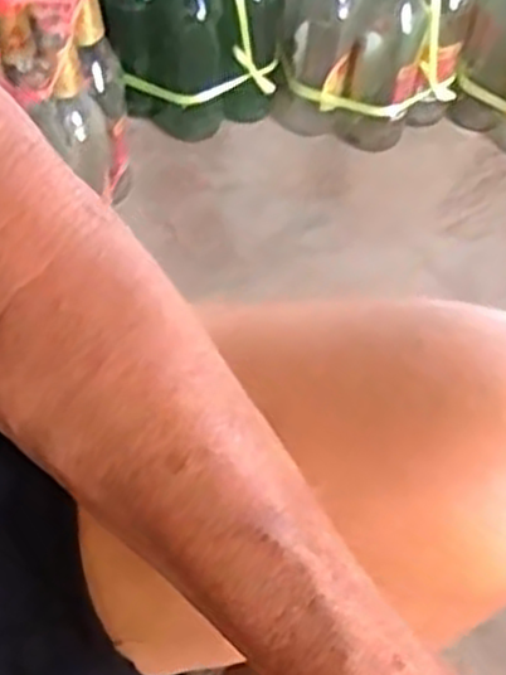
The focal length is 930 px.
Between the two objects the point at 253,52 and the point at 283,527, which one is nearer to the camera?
the point at 283,527

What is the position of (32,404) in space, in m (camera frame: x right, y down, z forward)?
(-0.069, 0.021, 0.285)

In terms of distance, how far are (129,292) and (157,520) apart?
7.0cm

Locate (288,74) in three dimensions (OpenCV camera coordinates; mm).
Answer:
(39, -300, 1141)

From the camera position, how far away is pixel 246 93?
1166mm

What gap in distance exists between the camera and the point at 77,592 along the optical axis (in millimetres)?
365

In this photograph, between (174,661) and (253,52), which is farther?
(253,52)

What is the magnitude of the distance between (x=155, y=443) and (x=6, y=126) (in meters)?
0.112

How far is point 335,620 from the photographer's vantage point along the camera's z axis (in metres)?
0.253

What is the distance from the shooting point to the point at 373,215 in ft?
3.607

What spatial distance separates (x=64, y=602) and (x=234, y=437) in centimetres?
13.9

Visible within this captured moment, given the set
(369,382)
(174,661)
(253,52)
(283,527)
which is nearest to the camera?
(283,527)

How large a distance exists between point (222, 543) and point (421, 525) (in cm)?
8.3

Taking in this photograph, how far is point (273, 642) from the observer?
0.255 meters

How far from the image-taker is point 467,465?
0.310m

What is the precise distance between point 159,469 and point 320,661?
0.071 m

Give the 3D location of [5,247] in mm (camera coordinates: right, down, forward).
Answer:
(-75, -27, 284)

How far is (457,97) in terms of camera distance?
1178 millimetres

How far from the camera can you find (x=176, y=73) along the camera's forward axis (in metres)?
1.093

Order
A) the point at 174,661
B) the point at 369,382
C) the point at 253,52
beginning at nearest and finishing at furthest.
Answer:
the point at 369,382
the point at 174,661
the point at 253,52

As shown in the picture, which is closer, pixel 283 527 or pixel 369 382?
pixel 283 527

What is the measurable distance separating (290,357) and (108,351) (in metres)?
0.085

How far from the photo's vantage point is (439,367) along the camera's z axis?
1.061 ft
